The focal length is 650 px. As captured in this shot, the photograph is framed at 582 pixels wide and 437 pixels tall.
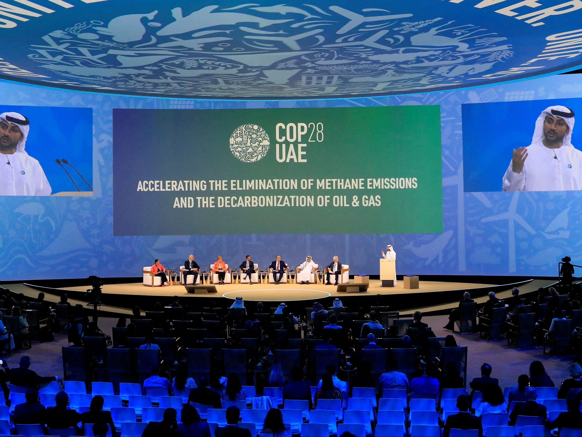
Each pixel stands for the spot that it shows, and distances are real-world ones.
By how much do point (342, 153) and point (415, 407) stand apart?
42.4 feet

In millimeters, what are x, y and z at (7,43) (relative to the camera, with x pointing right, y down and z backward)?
(-4695, -2889, -10749)

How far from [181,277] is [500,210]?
9269mm

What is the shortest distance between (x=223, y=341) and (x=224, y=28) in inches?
181

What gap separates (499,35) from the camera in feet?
34.8

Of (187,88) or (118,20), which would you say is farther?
(187,88)

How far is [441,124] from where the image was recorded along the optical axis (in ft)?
62.4

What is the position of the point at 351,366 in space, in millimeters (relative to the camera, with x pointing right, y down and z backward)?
(790, 1950, -8643)

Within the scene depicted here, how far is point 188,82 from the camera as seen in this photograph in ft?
48.8

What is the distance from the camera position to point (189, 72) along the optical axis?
43.9ft

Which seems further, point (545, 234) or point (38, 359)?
point (545, 234)

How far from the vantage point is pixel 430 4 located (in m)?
8.77

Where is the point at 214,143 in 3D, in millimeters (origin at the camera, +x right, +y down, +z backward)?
(-2235, -2176, -18974)

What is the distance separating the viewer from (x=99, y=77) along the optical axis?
46.4 ft

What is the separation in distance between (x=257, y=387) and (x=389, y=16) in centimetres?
540

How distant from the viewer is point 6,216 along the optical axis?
59.8 feet

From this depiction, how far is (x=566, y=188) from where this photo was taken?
60.8 ft

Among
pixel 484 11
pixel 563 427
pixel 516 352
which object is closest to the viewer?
pixel 563 427

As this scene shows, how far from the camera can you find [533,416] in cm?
573

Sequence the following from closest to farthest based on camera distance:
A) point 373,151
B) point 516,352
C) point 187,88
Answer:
1. point 516,352
2. point 187,88
3. point 373,151

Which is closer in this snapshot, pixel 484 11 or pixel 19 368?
pixel 19 368

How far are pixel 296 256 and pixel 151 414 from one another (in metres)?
13.6

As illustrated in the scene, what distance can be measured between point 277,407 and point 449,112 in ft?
45.4
